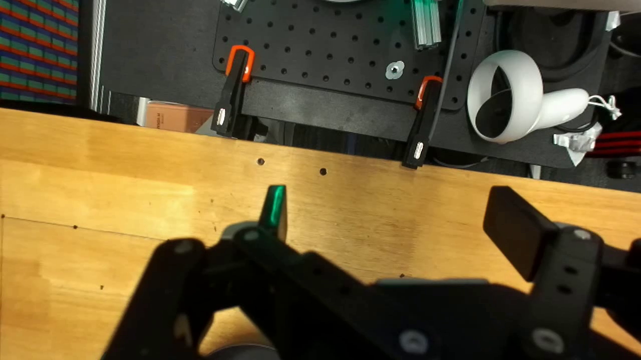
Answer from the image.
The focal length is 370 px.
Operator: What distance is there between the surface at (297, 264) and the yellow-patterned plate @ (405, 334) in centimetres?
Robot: no yellow-patterned plate in this image
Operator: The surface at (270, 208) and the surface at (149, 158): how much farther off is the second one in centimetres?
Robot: 36.2
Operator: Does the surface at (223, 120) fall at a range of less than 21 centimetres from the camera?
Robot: nope
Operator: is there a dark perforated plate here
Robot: yep
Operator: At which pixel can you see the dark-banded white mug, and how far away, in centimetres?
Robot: dark-banded white mug not found
